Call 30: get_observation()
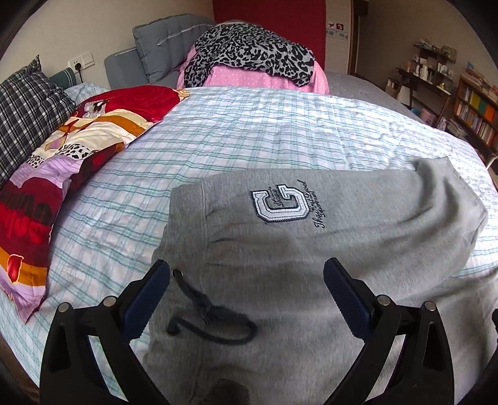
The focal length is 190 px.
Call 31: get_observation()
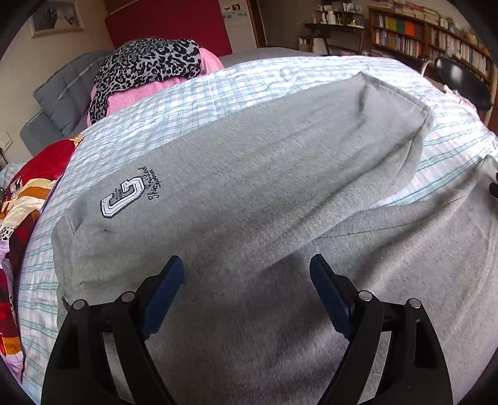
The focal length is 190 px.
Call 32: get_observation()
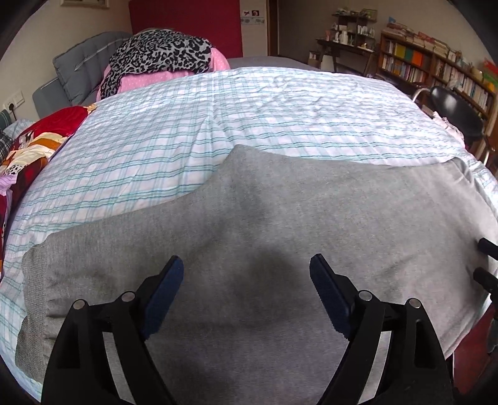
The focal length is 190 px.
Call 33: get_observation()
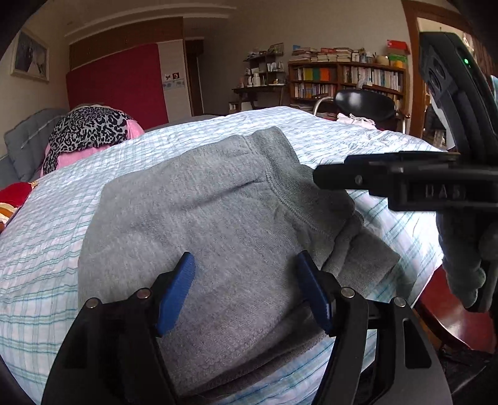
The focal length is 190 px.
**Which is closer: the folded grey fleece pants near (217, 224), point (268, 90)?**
the folded grey fleece pants near (217, 224)

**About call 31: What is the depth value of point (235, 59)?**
157.0 cm

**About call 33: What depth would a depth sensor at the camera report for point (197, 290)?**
10.0 cm

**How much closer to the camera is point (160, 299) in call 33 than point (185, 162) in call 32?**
17.8 cm

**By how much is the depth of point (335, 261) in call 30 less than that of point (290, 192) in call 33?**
5.5 cm

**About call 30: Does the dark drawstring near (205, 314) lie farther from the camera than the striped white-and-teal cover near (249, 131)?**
no

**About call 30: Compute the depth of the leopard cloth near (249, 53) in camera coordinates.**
69.0 cm

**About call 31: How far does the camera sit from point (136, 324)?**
5.7 cm

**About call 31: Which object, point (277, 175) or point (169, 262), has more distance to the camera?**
point (277, 175)

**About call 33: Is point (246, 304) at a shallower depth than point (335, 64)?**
yes

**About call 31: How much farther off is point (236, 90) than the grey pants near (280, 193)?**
21.1 cm

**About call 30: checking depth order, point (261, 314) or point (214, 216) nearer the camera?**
point (261, 314)

